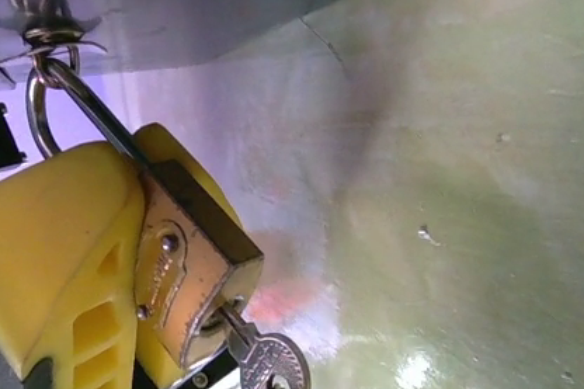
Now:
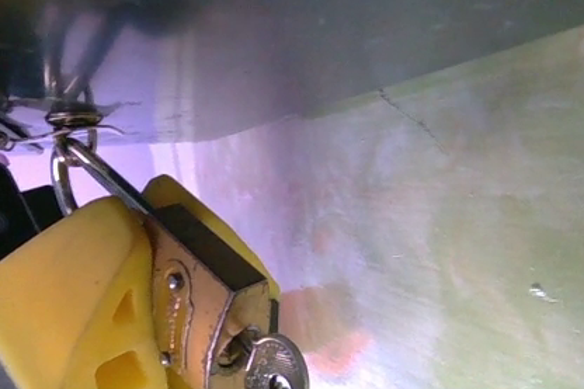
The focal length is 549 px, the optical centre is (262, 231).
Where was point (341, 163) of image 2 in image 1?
[260, 91]
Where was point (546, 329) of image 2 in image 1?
[430, 275]
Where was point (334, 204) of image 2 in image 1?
[253, 137]
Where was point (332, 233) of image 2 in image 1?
[250, 169]
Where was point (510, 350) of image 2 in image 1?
[397, 296]
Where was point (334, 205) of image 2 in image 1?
[253, 138]
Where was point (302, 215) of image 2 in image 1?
[226, 149]
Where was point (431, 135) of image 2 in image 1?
[338, 58]
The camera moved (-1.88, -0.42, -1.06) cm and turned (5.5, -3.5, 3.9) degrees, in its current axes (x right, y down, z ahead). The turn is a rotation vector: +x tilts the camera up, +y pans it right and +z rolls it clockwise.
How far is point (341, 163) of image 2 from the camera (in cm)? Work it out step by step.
Same point in image 1: (260, 91)
Lens distortion: small
With the camera's turn undone = (260, 91) rotated by (-5.5, 3.5, -3.9) degrees = (286, 145)
Parallax in x = 286 − 341 = -55 px
Pixels from centre = 286 − 262 = 24 px
Depth = (focal length × move right − pixels from centre × move ahead) ÷ parallax = (549 × (-1.88) − 24 × (-1.06)) ÷ (-55) = (-1032.12 − (-25.44)) ÷ (-55) = -1006.68 ÷ (-55) = 18.3 cm
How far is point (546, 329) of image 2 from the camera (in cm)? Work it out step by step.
Same point in image 1: (430, 275)
Lens distortion: small
With the camera's turn undone = (430, 275) rotated by (-5.5, 3.5, -3.9) degrees = (474, 317)
Parallax in x = 474 − 546 = -72 px
Pixels from centre = 474 − 262 = 212 px
Depth = (focal length × move right − pixels from centre × move ahead) ÷ parallax = (549 × (-1.88) − 212 × (-1.06)) ÷ (-72) = (-1032.12 − (-224.72)) ÷ (-72) = -807.4 ÷ (-72) = 11.2 cm
